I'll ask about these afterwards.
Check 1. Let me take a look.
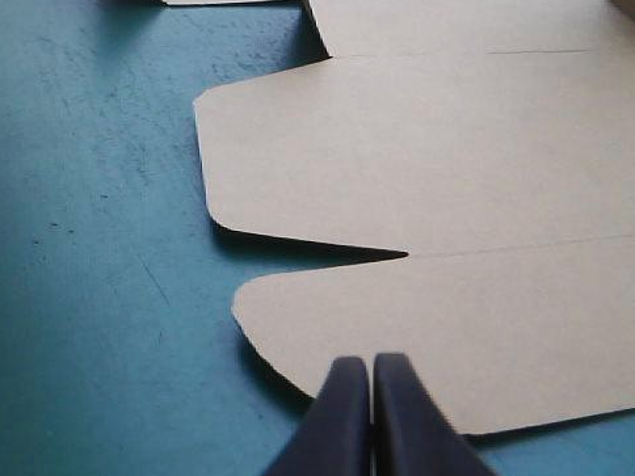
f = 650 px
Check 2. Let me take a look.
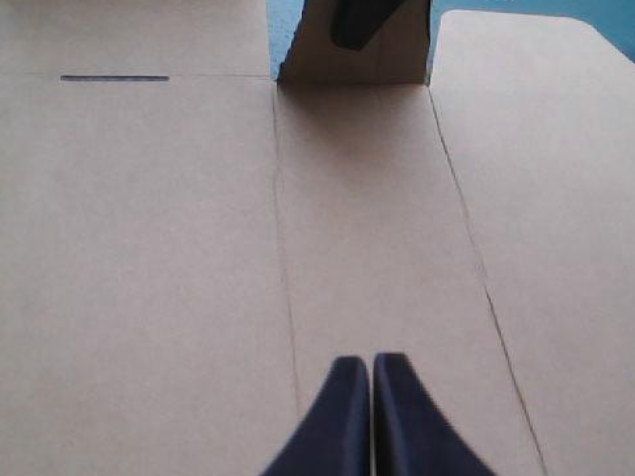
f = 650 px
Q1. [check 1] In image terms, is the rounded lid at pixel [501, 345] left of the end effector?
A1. Nope

